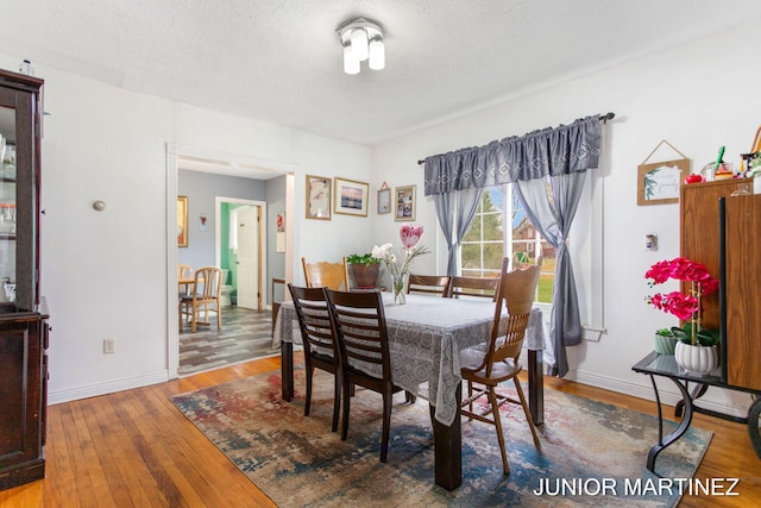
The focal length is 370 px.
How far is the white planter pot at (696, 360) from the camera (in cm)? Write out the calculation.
Edge pixels: (674, 357), (717, 357)
True span ≈ 20.3 cm
Span in pixels = 717 - 674 = 43 px
Distance from the camera = focal length * true span / span in pixels = 370 * 20.3 / 43 = 174.7 cm
